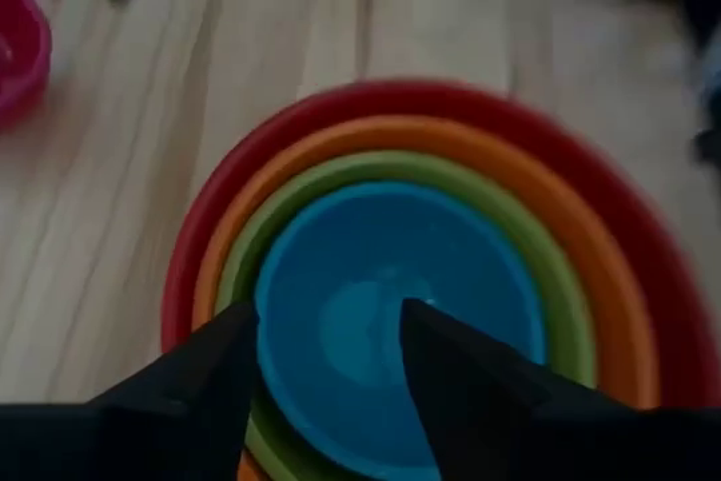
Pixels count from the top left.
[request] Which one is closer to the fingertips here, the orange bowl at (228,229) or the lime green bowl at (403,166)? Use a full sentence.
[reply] The jaws are nearer to one of the orange bowl at (228,229) and the lime green bowl at (403,166), namely the orange bowl.
